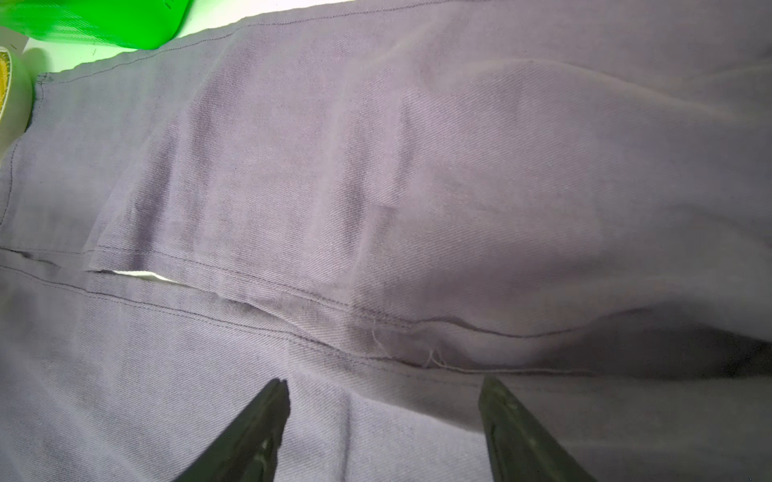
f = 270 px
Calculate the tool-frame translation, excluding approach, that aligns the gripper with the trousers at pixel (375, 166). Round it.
left by 1 cm / up by 5 cm
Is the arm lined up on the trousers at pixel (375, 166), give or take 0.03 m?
no
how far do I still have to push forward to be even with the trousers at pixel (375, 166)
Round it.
about 11 cm
